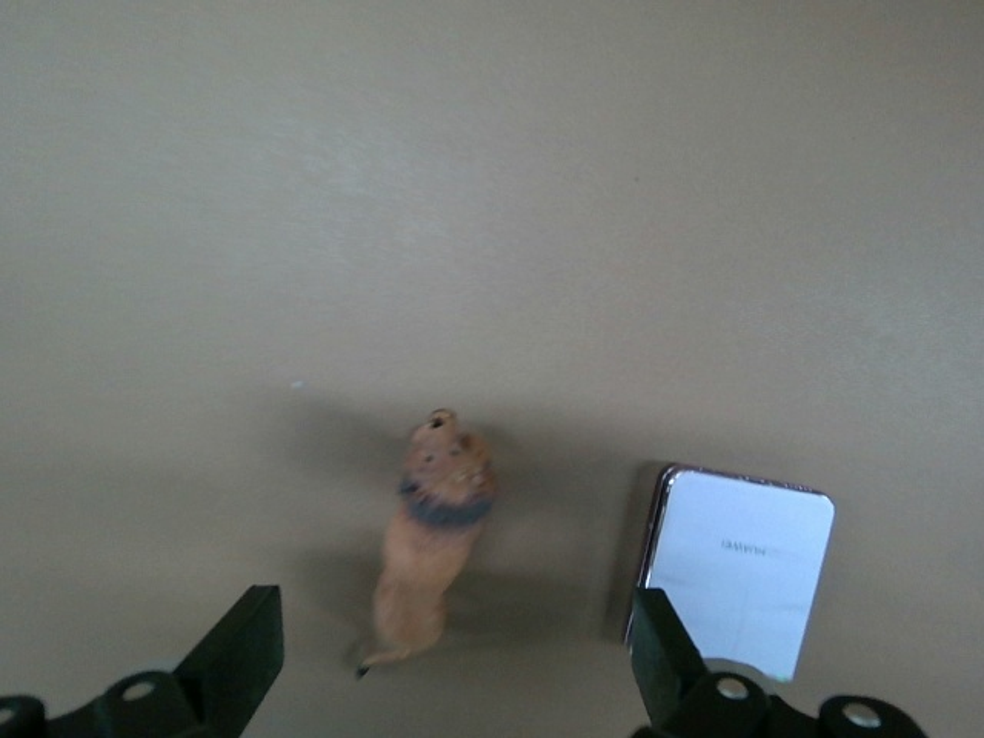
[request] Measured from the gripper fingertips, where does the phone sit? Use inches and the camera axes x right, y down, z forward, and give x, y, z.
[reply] (4.5, 0.8, 3.3)
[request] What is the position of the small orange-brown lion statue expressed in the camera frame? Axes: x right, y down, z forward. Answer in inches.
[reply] (-0.9, 2.3, 8.2)
